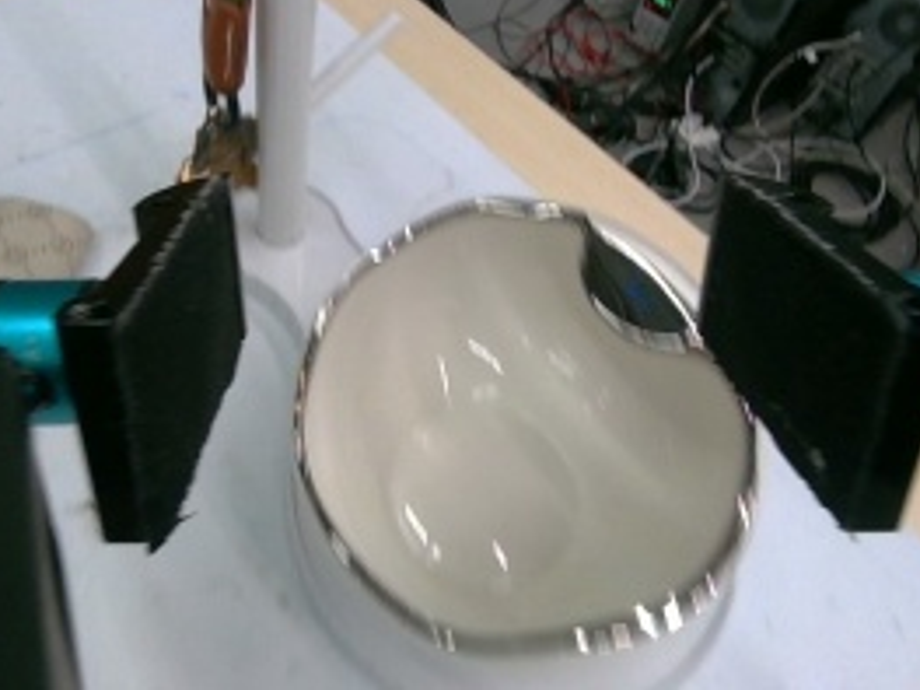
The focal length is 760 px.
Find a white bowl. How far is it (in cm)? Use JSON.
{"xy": [522, 432], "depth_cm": 26.6}
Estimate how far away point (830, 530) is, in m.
0.295
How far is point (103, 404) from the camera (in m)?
0.073
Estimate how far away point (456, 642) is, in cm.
18.5
